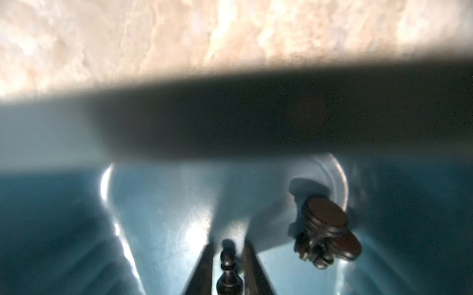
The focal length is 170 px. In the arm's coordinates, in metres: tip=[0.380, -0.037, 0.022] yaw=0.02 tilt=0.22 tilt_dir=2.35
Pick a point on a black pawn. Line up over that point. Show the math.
Black pawn: at (230, 282)
Where the gripper would land: (226, 253)
Offset right in the picture ~ 0.004 m
Offset up in the picture ~ -0.009 m
Picture right, in the arm's axes = (cos(yaw), sin(yaw)) = (cos(0.02), sin(0.02)) = (1.000, 0.020)
Picture up, in the arm's axes = (-sin(yaw), cos(yaw)) = (-0.020, 1.000)
Move = offset right * picture right + offset up * picture up = 0.004 * (1.000, 0.020) + (-0.009) * (-0.020, 1.000) = (0.004, -0.009) m
New position = tip + move = (0.380, -0.037) + (0.004, -0.009) = (0.384, -0.046) m
Length of the move = sqrt(0.004**2 + (-0.009)**2) = 0.010 m
Lined up already (within 0.02 m)? 0.010 < 0.02, so yes
